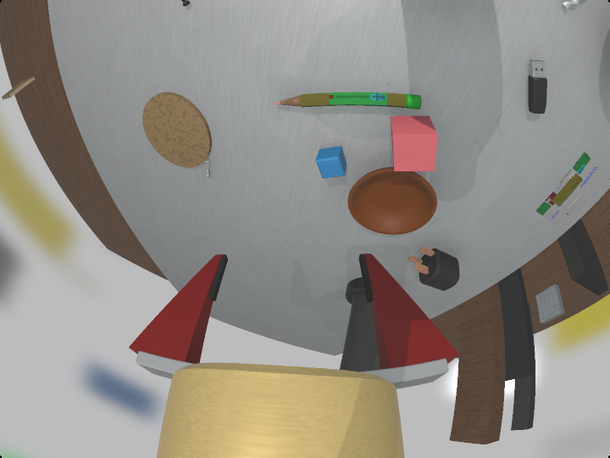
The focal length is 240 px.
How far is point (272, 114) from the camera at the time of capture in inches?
6.86

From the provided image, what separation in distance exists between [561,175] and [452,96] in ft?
0.470

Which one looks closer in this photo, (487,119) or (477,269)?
(487,119)

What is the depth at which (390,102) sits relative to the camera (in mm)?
134

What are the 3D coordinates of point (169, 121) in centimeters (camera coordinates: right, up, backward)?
(-13.5, 10.7, -19.2)

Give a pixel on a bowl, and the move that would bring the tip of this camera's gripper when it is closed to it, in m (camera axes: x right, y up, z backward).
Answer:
(392, 201), offset (0.089, 0.041, -0.084)

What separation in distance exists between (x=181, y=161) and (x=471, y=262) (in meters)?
0.374

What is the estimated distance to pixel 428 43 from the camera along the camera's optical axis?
102 millimetres

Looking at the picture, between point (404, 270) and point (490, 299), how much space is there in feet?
6.056

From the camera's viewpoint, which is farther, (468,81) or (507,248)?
(507,248)

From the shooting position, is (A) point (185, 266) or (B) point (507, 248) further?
(A) point (185, 266)

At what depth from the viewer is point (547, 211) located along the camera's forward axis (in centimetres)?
15.4

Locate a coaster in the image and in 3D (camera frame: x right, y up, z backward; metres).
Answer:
(177, 130), at (-0.128, 0.099, -0.199)

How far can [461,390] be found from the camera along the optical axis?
1.285 meters

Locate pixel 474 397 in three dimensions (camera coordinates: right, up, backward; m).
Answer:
(1.263, -1.257, -1.122)

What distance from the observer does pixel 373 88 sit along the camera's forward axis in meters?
0.139

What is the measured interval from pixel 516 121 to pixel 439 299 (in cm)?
31.3

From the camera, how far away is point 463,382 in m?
1.318

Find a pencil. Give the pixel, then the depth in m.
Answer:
(354, 100), 0.141 m

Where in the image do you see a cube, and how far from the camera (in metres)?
(331,162), 0.176 metres

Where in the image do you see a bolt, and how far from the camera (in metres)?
[208,167], 0.233 metres

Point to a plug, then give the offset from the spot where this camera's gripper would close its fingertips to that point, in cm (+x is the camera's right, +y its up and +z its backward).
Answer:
(436,269), offset (15.0, -2.9, -10.1)

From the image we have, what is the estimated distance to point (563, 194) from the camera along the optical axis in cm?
13.2
